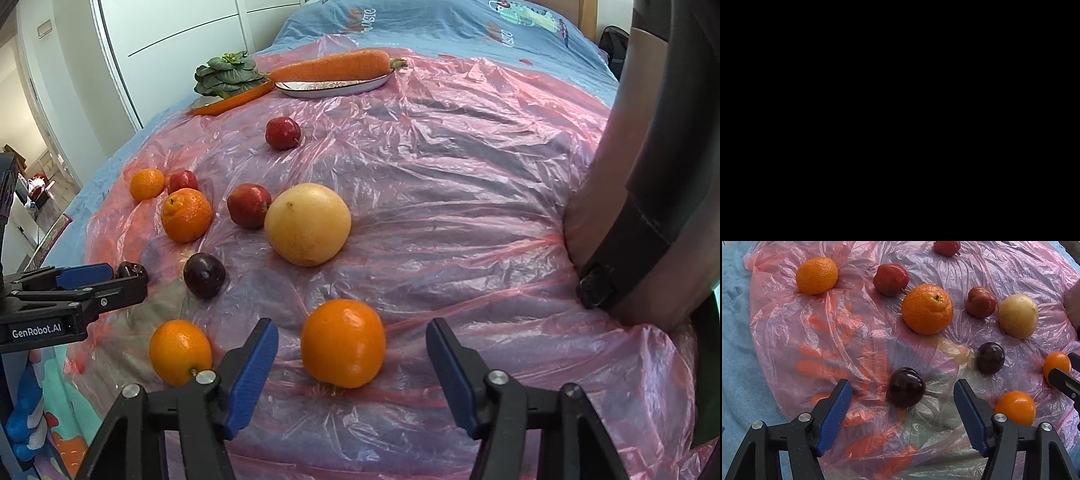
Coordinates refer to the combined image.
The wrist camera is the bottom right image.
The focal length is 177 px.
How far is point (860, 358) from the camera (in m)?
0.13
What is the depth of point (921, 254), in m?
0.20
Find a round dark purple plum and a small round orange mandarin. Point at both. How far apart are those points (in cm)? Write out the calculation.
Round dark purple plum: pixel (906, 387), depth ~ 11.2 cm
Small round orange mandarin: pixel (1015, 408), depth ~ 10.6 cm
Difference across the image ~ 8.7 cm
Depth difference = 11.2 - 10.6 = 0.6 cm
Straight-line distance = sqrt(difference across the image**2 + depth difference**2) = sqrt(8.7**2 + 0.6**2) = 8.7 cm
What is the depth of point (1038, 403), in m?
0.12
